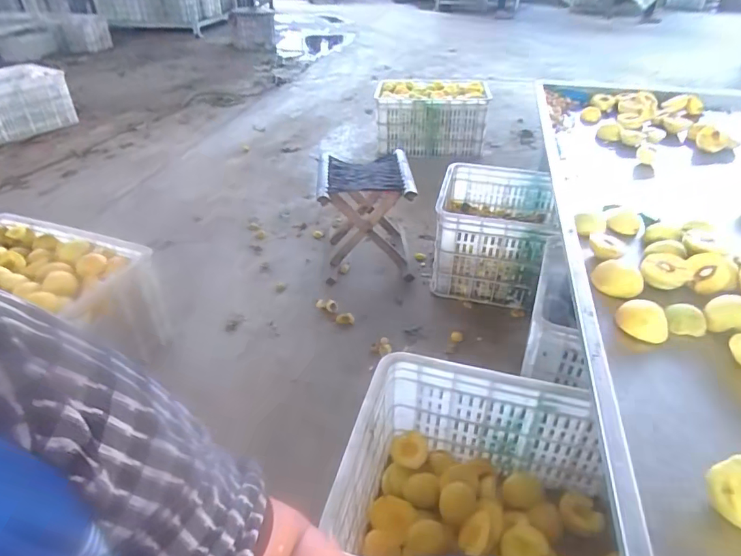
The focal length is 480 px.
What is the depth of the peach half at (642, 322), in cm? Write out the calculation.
Edges: (615, 321), (667, 321)
True size ~ 7.7 cm
Apparent size = 667 - 615 = 52 px
Distance = focal length * true size / apparent size = 480 * 7.7 / 52 = 71.1 cm
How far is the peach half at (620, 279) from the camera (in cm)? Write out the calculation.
Edges: (590, 279), (643, 279)
True size ~ 8.7 cm
Apparent size = 643 - 590 = 53 px
Distance = focal length * true size / apparent size = 480 * 8.7 / 53 = 78.8 cm
